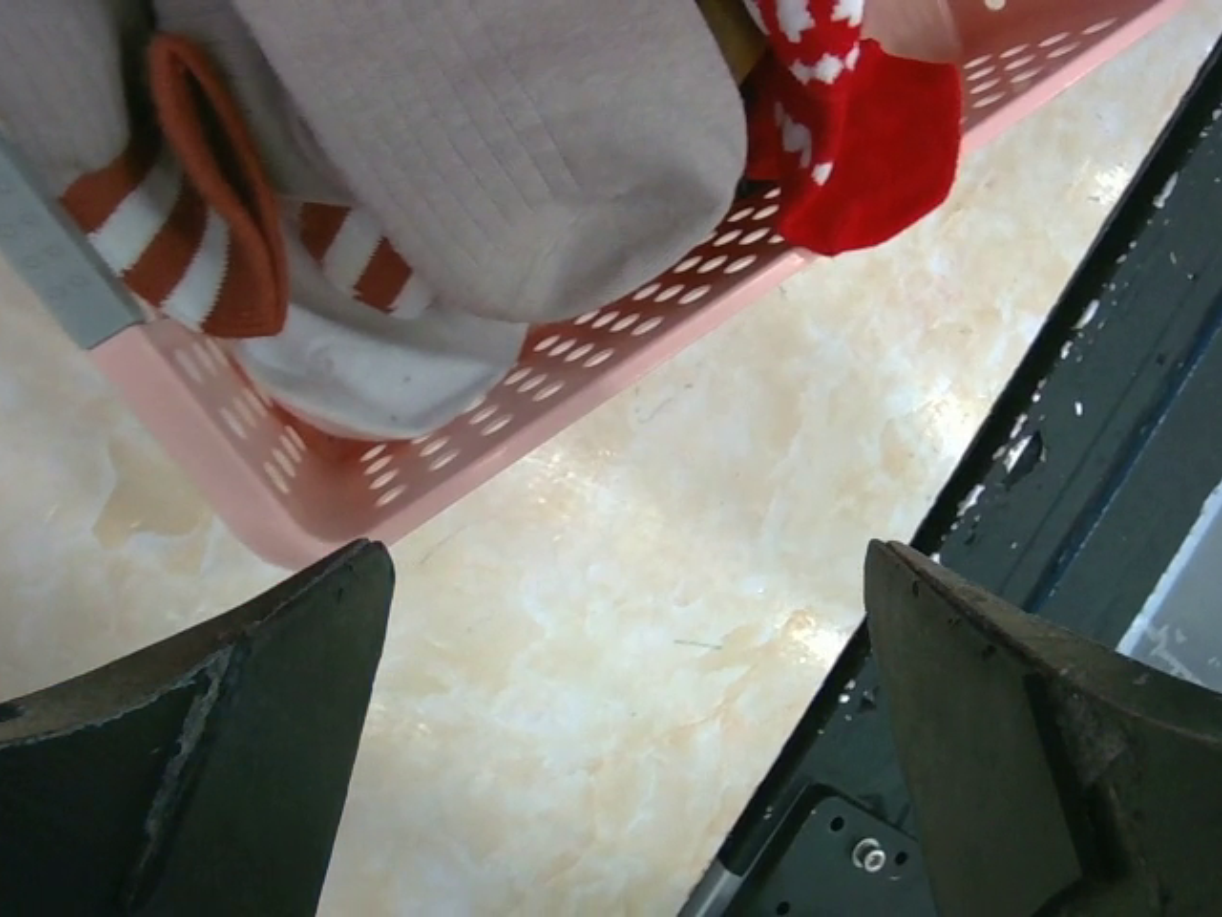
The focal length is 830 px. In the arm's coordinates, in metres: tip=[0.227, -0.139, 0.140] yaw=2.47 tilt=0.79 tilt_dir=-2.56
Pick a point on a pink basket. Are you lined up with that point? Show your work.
Pink basket: at (377, 476)
Spot straight below the gripper: (509, 467)
Gap right in the image ≈ -0.043 m
Gap up in the image ≈ 0.007 m
Image right, in the arm's axes = (cos(yaw), sin(yaw)) = (cos(2.47), sin(2.47)) = (-0.783, 0.622)
Image up, in the arm's axes = (-sin(yaw), cos(yaw)) = (-0.622, -0.783)
Move = gap right × image right + gap up × image up = -0.043 × (-0.783, 0.622) + 0.007 × (-0.622, -0.783) = (0.029, -0.032) m
Target = tip + move = (0.227, -0.139) + (0.029, -0.032) = (0.256, -0.171) m
Length of the move = √(0.029² + (-0.032)²) = 0.043 m
Lined up (within 0.02 m)? 0.043 ≥ 0.02, so no
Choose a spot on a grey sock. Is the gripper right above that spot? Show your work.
Grey sock: at (512, 153)
Spot straight below the gripper: (509, 467)
Gap right in the image ≈ -0.013 m
Gap up in the image ≈ 0.079 m
Image right, in the arm's axes = (cos(yaw), sin(yaw)) = (cos(2.47), sin(2.47)) = (-0.783, 0.622)
Image up, in the arm's axes = (-sin(yaw), cos(yaw)) = (-0.622, -0.783)
Move = gap right × image right + gap up × image up = -0.013 × (-0.783, 0.622) + 0.079 × (-0.622, -0.783) = (-0.039, -0.070) m
Target = tip + move = (0.227, -0.139) + (-0.039, -0.070) = (0.188, -0.209) m
Length of the move = √((-0.039)² + (-0.070)²) = 0.080 m
Lined up (within 0.02 m)? 0.080 ≥ 0.02, so no
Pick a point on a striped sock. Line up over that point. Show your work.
Striped sock: at (136, 218)
Spot straight below the gripper: (509, 467)
Gap right in the image ≈ -0.092 m
Gap up in the image ≈ 0.067 m
Image right, in the arm's axes = (cos(yaw), sin(yaw)) = (cos(2.47), sin(2.47)) = (-0.783, 0.622)
Image up, in the arm's axes = (-sin(yaw), cos(yaw)) = (-0.622, -0.783)
Move = gap right × image right + gap up × image up = -0.092 × (-0.783, 0.622) + 0.067 × (-0.622, -0.783) = (0.030, -0.110) m
Target = tip + move = (0.227, -0.139) + (0.030, -0.110) = (0.257, -0.249) m
Length of the move = √(0.030² + (-0.110)²) = 0.114 m
Lined up already (within 0.02 m)? 0.114 ≥ 0.02, so no
